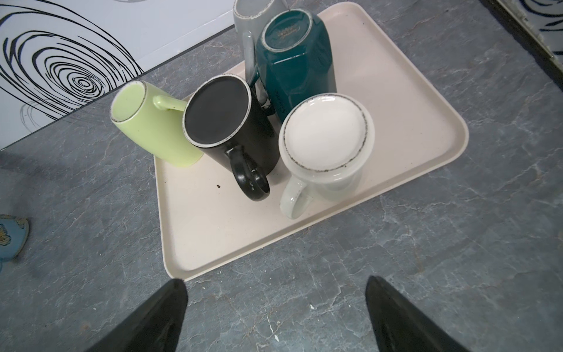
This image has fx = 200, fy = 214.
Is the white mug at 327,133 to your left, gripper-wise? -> no
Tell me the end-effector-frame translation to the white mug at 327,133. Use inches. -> right by 1.7 inches; up by 1.7 inches; forward by 4.0 inches
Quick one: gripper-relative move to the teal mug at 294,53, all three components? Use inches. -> right by 0.6 inches; up by 3.9 inches; forward by 5.1 inches
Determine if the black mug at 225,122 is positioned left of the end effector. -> yes
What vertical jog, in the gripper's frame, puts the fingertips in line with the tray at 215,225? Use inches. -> down by 3.5 inches
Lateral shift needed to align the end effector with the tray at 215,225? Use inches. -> left by 3.3 inches
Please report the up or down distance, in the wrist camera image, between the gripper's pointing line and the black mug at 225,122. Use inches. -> up by 1.8 inches
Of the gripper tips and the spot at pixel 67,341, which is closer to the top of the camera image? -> the gripper tips
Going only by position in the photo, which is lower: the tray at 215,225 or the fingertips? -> the fingertips
